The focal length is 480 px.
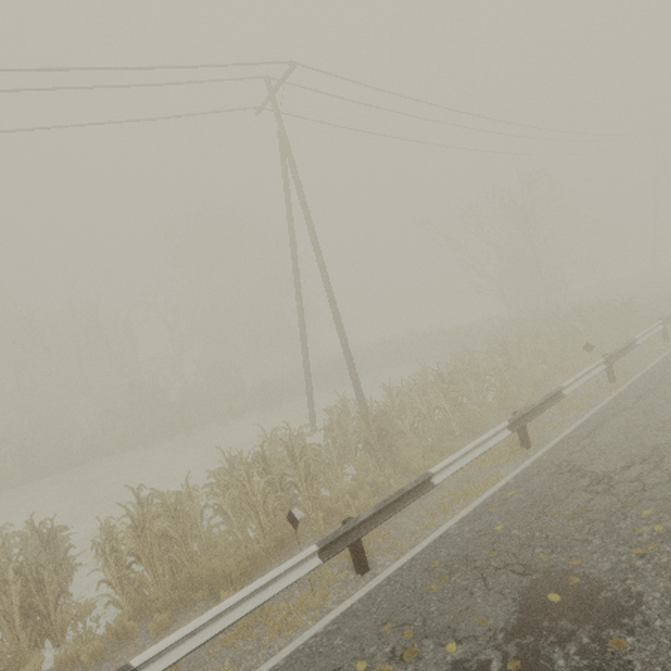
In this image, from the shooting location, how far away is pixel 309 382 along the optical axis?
18629mm

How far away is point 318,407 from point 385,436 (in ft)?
46.0

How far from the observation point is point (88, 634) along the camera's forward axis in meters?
8.46

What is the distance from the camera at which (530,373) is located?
15.5 metres

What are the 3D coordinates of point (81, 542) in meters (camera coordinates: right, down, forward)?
(-7.59, 6.19, 14.24)

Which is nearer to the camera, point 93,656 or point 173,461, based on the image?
point 93,656

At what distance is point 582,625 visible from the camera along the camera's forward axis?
15.2ft

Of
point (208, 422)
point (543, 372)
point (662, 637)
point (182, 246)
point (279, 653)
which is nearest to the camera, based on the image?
point (662, 637)

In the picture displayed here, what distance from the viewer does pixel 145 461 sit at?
79.4ft

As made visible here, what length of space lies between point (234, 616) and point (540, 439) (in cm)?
776

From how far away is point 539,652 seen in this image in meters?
4.46

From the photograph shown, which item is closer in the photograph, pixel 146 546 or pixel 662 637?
pixel 662 637

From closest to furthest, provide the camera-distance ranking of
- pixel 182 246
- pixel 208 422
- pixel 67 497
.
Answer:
pixel 67 497
pixel 208 422
pixel 182 246

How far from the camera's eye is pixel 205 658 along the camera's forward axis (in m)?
6.27

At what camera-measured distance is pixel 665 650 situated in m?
4.08

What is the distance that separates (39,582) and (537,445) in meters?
9.85

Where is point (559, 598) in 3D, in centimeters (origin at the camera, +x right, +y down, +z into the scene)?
(241, 283, 508)

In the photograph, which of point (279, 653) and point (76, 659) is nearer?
point (279, 653)

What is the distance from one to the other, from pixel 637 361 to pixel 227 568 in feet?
45.3

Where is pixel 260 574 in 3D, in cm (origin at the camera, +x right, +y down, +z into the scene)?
(-128, 411, 813)

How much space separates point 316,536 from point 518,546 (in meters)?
3.99

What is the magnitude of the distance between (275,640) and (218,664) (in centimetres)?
75
